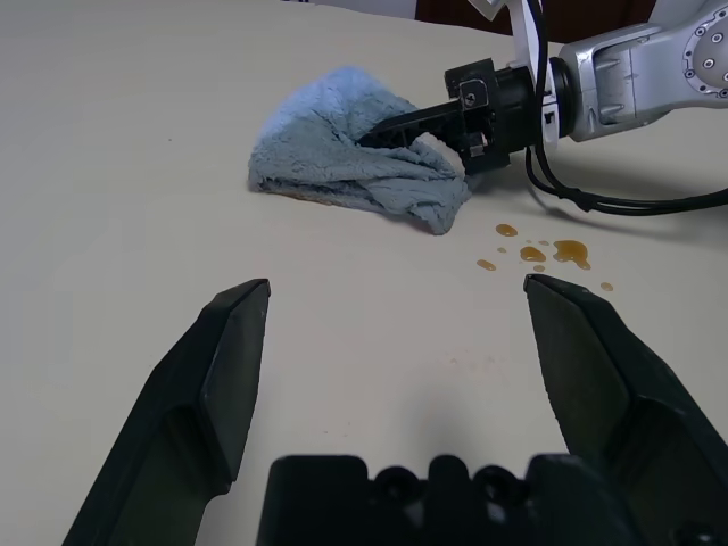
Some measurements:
Distance of the point at 654,112 from the lens?
Around 28.1 centimeters
depth of the point at 162,478
Around 7.2 centimeters
I want to know how far the point at 94,510 is from the camera.
Around 6.1 centimeters
Along the viewing direction, how far away is the point at 567,201?
Around 32.9 centimeters
What's the depth of the point at 526,345 in this frame?
Around 21.7 centimeters
Is the point at 241,319 less than 4.7 centimeters away from where the picture was taken? Write 1 for yes and 0 for no.
0
